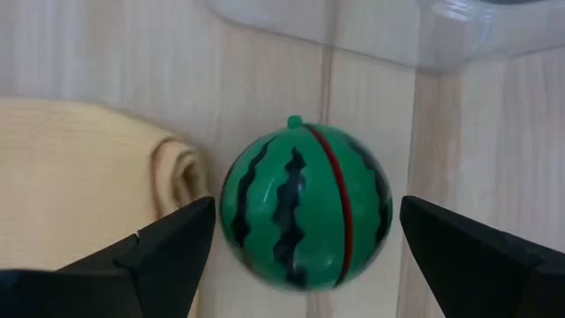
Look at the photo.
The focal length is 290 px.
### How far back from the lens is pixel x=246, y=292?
143 millimetres

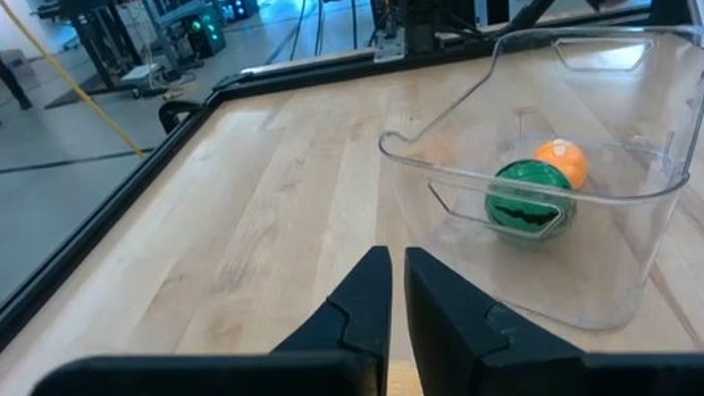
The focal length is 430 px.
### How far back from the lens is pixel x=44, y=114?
4049 millimetres

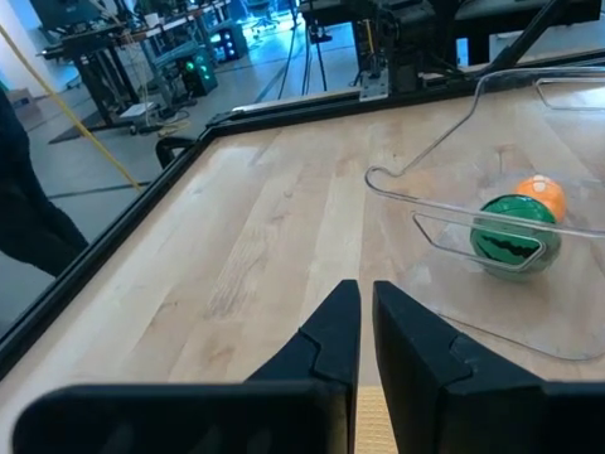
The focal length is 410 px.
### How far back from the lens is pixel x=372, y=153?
563 millimetres

